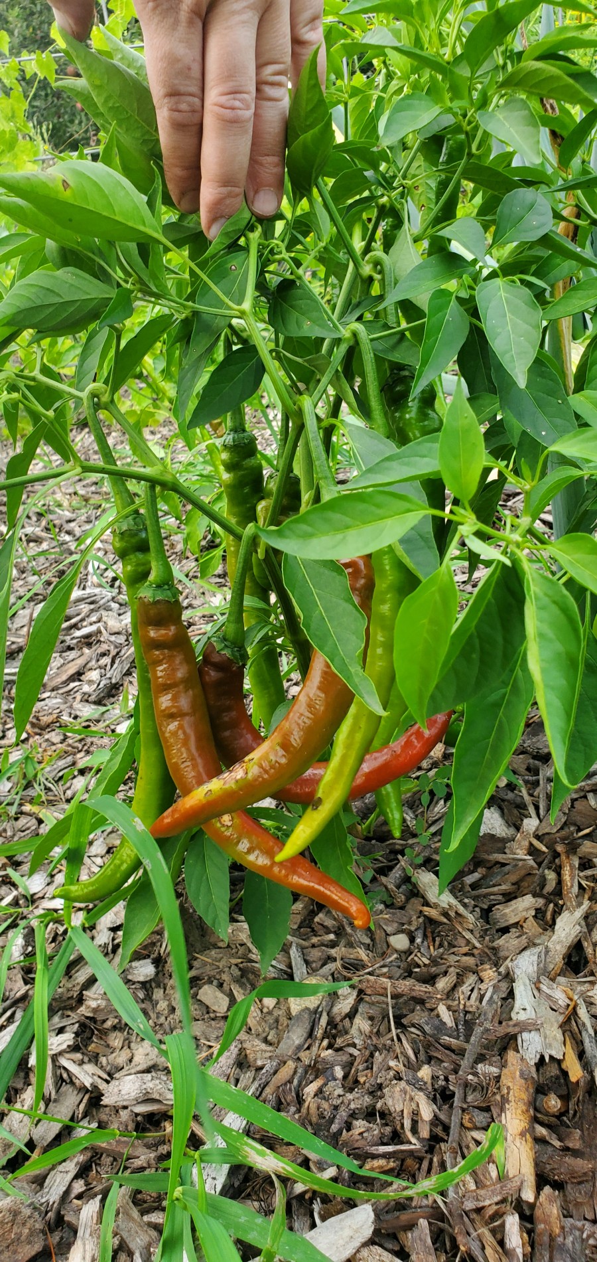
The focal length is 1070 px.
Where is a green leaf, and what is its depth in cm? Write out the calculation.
Location: (159, 890)
Endpoints: (121, 802), (190, 1029)
Apparent size = √((190 − 121)² + (1029 − 802)²) = 237 px
Actual size ≈ 7.7 cm
Depth = focal length × actual size ÷ apparent size = 1070 × 7.7 ÷ 237 = 34.8 cm
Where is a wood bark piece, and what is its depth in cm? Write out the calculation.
Location: (519, 1121)
Endpoints: (514, 1047), (524, 1200)
Apparent size = √((524 − 514)² + (1200 − 1047)²) = 153 px
Actual size ≈ 6.0 cm
Depth = focal length × actual size ÷ apparent size = 1070 × 6.0 ÷ 153 = 42.0 cm
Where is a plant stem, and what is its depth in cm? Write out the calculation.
Location: (239, 591)
Endpoints: (233, 646), (250, 522)
Apparent size = √((250 − 233)² + (646 − 522)²) = 125 px
Actual size ≈ 5.0 cm
Depth = focal length × actual size ÷ apparent size = 1070 × 5.0 ÷ 125 = 42.8 cm
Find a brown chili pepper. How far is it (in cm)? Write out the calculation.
Location: (202, 749)
Endpoints: (149, 495), (357, 927)
Apparent size = √((357 − 149)² + (927 − 495)²) = 479 px
Actual size ≈ 18.6 cm
Depth = focal length × actual size ÷ apparent size = 1070 × 18.6 ÷ 479 = 41.5 cm
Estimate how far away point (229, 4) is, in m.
0.37
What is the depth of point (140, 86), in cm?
38.9
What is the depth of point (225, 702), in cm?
43.9
